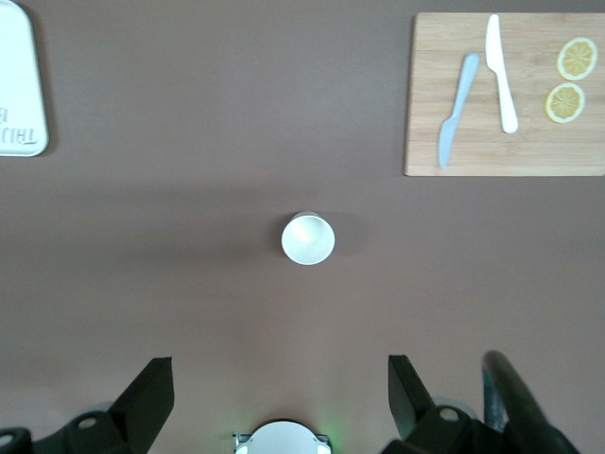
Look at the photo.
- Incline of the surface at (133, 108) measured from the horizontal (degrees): 0
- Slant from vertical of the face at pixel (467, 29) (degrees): 89
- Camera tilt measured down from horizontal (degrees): 76
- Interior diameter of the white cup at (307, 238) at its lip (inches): 2.7
